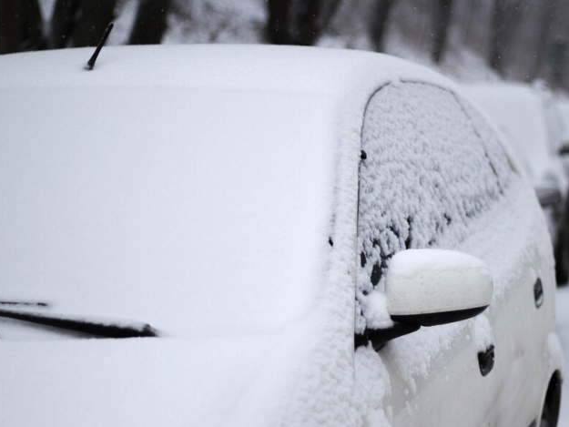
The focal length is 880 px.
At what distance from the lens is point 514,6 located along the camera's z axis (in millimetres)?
39535

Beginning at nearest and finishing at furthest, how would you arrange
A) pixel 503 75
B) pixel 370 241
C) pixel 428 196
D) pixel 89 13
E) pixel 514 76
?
pixel 370 241, pixel 428 196, pixel 89 13, pixel 503 75, pixel 514 76

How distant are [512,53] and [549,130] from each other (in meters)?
48.7

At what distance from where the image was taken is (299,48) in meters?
2.69

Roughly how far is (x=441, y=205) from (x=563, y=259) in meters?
5.66

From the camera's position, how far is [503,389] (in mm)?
2532

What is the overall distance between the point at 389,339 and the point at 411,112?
1.00m

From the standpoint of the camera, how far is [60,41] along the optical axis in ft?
24.0

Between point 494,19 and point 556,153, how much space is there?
3207 centimetres

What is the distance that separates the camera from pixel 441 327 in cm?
221

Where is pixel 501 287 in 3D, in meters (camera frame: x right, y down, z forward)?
(0.67, 0.23, 2.68)

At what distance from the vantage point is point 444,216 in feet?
8.55

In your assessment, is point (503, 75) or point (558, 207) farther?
point (503, 75)

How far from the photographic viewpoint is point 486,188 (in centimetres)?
323

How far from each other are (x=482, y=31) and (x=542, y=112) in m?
55.6

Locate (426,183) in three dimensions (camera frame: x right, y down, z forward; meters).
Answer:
(0.41, -0.09, 2.54)

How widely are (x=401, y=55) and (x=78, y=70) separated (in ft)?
109

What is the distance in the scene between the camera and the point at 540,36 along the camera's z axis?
50603 mm

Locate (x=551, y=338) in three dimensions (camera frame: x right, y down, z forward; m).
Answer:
(1.05, 0.49, 3.42)

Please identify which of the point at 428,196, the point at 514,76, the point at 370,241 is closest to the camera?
the point at 370,241

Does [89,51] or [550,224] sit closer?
[89,51]

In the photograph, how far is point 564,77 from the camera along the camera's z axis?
65.1 meters

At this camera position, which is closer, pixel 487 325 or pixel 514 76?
pixel 487 325
